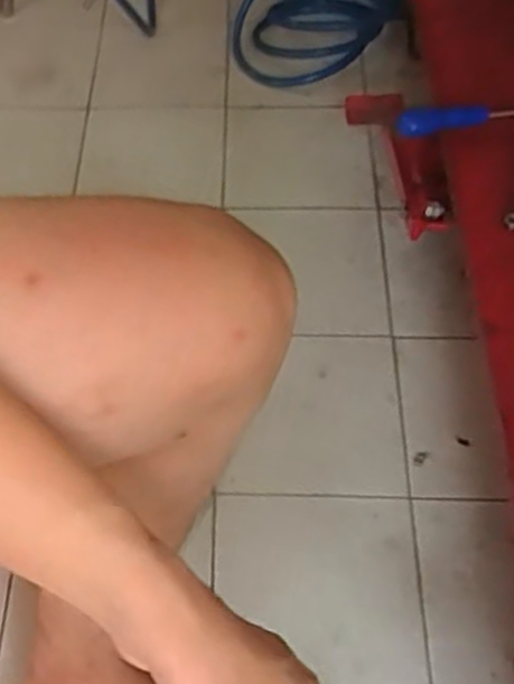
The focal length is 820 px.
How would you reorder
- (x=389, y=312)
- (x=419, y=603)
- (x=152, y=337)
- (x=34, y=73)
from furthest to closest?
(x=34, y=73) > (x=389, y=312) > (x=419, y=603) > (x=152, y=337)

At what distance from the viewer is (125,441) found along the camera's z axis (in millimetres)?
379

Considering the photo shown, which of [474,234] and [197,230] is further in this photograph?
[474,234]

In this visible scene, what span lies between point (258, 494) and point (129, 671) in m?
0.26

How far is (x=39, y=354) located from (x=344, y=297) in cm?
65.2

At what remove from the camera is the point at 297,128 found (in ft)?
3.72

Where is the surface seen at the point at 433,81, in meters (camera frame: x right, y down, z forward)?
(0.220, -0.328, 1.056)

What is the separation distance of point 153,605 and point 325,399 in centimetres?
59.7

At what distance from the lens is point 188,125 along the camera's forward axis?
1146 mm

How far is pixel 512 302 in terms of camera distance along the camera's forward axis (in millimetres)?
751

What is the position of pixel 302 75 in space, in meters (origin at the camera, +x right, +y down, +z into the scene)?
(0.061, -0.370, 1.148)

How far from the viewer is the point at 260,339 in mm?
366

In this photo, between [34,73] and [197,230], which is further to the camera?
[34,73]

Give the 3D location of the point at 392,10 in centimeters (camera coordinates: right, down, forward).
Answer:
(19.3, -48.0, 121.1)

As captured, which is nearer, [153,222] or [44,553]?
[44,553]

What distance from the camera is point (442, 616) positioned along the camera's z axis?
767mm

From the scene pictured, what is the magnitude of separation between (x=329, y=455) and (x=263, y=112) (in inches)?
20.86

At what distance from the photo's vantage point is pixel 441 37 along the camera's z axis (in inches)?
41.63

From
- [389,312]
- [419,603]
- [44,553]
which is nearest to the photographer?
[44,553]

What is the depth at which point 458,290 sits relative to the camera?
3.111ft

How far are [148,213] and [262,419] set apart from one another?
1.736ft

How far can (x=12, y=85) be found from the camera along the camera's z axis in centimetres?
118.7

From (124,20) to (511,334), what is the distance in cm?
79.7
